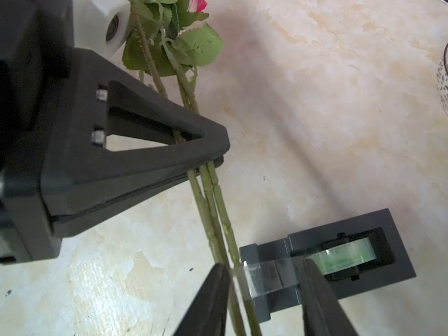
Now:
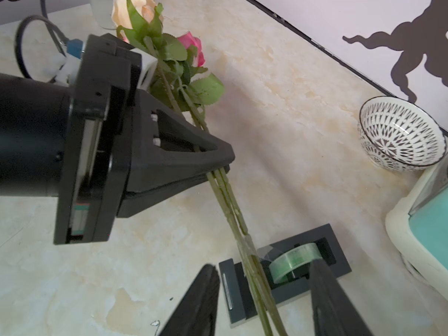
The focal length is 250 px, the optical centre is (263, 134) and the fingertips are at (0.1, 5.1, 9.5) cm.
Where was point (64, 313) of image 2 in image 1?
[85, 271]
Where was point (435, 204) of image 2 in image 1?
out of view
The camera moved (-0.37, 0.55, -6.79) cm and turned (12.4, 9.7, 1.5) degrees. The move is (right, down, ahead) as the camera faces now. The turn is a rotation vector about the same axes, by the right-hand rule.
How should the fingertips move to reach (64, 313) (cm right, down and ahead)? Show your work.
In image 1: (85, 271)
Lens distortion: small
Corrected for the turn = (85, 271) rotated by (-12.4, -9.7, -1.5) degrees = (-27, 395)
Parallax in x = -27 - 64 = -91 px
Pixels from centre = -27 - 263 = -290 px
Depth = (focal length * move right - pixels from centre * move ahead) / parallax = (250 * (-0.37) - (-290) * (-6.79)) / (-91) = (-92.5 - 1969.1) / (-91) = -2061.6 / (-91) = 22.7 cm
Right of the camera ~ -18.1 cm
Down from the camera ~ 15.3 cm
From the fingertips = (right, down, depth) - fingertips = (-18.1, 15.3, 22.7) - (0.1, 5.1, 9.5) = (-18.2, 10.2, 13.2) cm
Would closing now pinch that exact spot? no
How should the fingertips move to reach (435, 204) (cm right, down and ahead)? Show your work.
In image 1: out of view, so can't triangulate
Depth ~ 24.2 cm
Right of the camera ~ 16.7 cm
Down from the camera ~ 6.3 cm
From the fingertips = (right, down, depth) - fingertips = (16.7, 6.3, 24.2) - (0.1, 5.1, 9.5) = (16.6, 1.2, 14.7) cm
Would closing now pinch that exact spot? no
